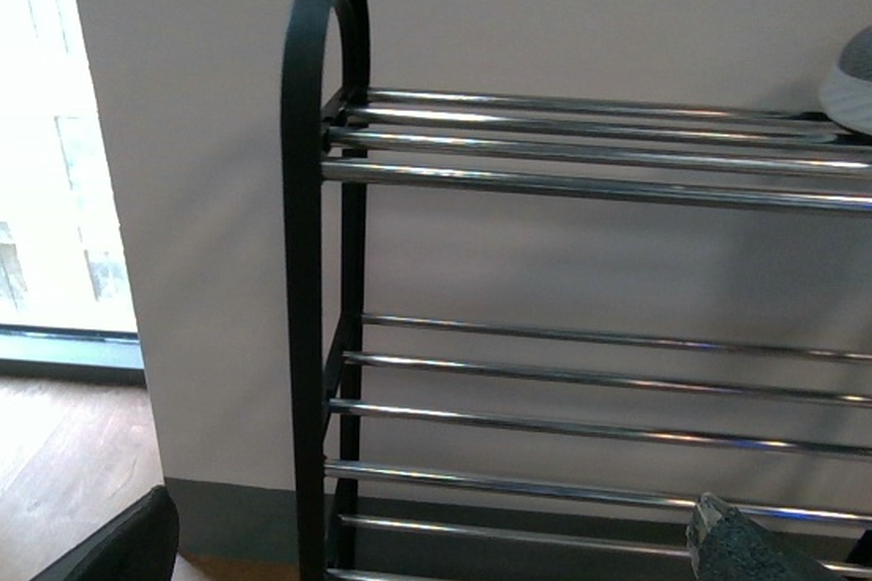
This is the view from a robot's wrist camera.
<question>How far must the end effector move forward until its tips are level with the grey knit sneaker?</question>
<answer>11.0 inches</answer>
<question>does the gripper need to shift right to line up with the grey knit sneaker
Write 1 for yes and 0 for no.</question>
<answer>1</answer>
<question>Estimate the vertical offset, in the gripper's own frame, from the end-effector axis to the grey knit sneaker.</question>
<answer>Up 1.4 inches</answer>
